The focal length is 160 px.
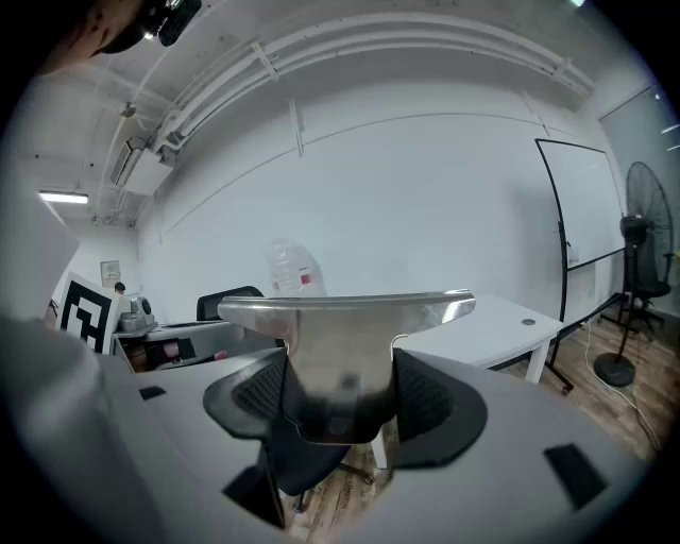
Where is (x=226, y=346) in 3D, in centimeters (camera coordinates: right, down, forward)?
(-12.4, 8.3, 14.3)

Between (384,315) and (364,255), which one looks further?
(364,255)

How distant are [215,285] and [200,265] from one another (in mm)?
360

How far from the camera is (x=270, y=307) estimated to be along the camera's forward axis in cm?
8.8

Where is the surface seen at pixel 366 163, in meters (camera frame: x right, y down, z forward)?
(0.177, -0.779, 1.026)

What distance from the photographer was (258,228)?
1.267 meters

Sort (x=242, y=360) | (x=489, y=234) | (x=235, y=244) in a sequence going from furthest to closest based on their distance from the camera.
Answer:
(x=235, y=244)
(x=489, y=234)
(x=242, y=360)

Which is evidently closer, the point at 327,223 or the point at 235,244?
the point at 327,223

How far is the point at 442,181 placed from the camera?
0.918m

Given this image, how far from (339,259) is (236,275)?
101.8cm

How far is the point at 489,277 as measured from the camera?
88.9 cm

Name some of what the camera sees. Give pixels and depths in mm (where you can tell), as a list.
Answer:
- metal plate (342,356): 80 mm
- table (499,323)

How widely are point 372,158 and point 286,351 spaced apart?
50.77 inches

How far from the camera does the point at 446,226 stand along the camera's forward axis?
0.942 meters

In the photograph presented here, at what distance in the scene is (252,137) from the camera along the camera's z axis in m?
1.234

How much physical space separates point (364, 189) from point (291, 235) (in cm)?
64.2

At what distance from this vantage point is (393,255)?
1042 millimetres

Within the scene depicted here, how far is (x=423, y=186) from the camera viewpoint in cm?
95.4
